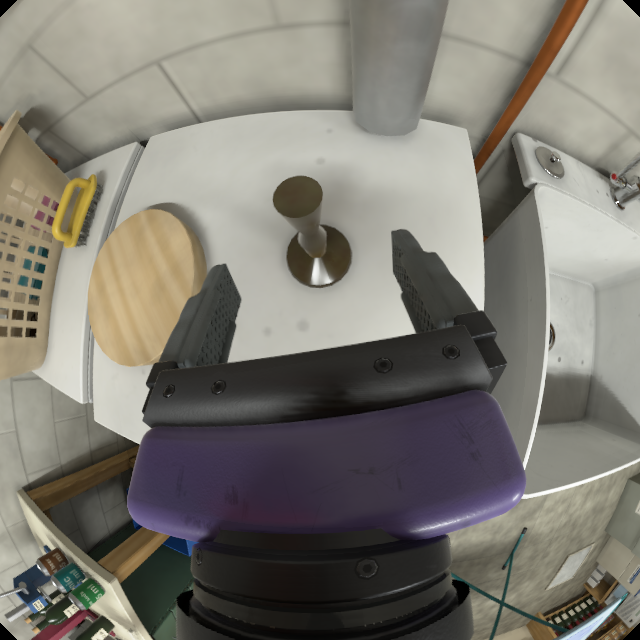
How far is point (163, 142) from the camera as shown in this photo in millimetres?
366

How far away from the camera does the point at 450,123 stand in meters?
0.34

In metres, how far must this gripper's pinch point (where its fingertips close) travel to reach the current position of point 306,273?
0.15

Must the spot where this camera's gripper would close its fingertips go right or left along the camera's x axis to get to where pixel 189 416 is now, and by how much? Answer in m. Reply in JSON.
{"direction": "left", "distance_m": 0.029}

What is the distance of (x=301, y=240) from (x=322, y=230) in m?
0.02

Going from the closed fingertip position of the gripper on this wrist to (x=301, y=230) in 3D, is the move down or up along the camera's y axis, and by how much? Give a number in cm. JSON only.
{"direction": "up", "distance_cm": 4.1}

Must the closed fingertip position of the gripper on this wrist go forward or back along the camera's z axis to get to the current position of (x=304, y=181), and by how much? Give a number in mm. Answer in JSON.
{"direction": "forward", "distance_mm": 24}

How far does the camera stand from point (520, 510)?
95.1 centimetres

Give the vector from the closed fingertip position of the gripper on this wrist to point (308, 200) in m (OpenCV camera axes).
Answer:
(-0.003, -0.052, 0.023)

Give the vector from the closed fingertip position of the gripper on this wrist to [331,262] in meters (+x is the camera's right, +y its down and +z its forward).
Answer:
(0.018, -0.034, 0.144)

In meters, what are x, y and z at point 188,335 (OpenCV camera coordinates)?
(-0.055, 0.007, 0.102)

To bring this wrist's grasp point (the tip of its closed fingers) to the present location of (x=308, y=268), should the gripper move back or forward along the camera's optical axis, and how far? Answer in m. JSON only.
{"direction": "forward", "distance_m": 0.147}

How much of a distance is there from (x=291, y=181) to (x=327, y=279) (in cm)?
13.9

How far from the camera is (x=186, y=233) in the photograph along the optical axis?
0.980 feet

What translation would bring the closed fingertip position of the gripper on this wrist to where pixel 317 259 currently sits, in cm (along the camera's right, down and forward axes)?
(0.3, -3.6, 14.1)

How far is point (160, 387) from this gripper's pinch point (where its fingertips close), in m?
0.10

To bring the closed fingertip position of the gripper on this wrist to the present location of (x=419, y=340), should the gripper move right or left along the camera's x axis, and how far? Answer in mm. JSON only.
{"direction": "right", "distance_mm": 31}

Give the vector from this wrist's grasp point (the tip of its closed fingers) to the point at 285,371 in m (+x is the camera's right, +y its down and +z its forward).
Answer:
(-0.003, 0.044, -0.084)

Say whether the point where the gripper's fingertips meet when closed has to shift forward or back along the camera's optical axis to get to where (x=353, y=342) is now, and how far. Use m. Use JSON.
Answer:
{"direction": "forward", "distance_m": 0.151}
